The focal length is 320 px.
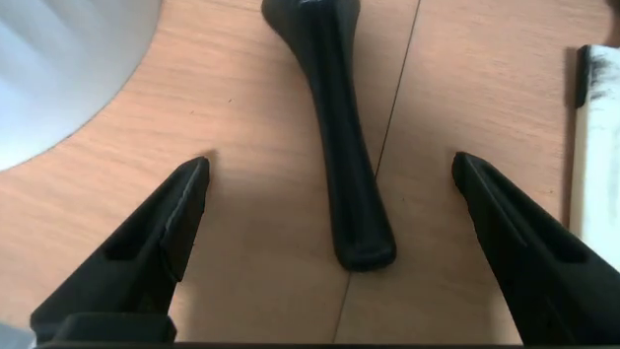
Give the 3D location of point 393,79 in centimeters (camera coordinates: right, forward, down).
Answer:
(3.7, 14.5, -4.3)

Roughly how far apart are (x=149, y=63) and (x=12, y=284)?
0.110m

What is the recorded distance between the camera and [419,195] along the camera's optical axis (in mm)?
133

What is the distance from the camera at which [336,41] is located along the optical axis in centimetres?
13.6

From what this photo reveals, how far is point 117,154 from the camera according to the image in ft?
0.472

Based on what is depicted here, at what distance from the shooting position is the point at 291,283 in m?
0.128

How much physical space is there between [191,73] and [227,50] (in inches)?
0.77

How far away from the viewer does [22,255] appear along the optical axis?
0.446 ft

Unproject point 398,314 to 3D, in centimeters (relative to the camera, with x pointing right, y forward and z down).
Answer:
(3.4, 12.4, 5.3)

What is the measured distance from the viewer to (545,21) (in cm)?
14.5

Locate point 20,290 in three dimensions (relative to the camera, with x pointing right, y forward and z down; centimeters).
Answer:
(-11.9, 13.3, 4.8)

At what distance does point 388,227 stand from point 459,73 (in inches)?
3.02

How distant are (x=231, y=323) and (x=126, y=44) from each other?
131mm

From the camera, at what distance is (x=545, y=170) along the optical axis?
0.132m

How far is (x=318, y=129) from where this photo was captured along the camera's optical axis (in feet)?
0.462

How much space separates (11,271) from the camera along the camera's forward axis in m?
0.135

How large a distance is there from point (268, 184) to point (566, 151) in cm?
12.3

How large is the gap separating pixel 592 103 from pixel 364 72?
91 millimetres
